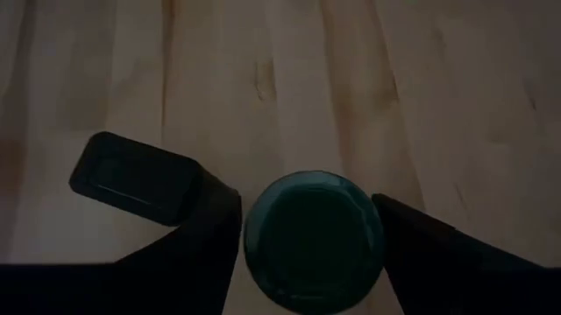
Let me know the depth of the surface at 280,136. 0.213 metres.
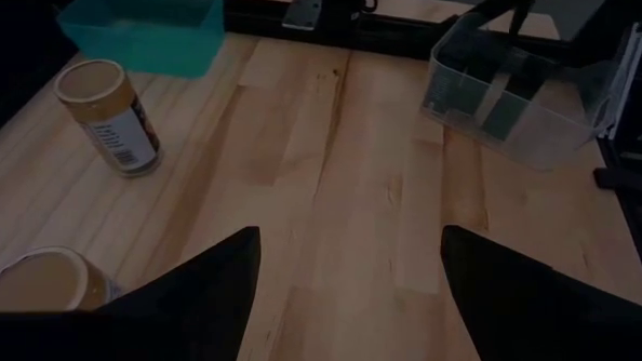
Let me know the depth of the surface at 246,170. 0.396 metres.
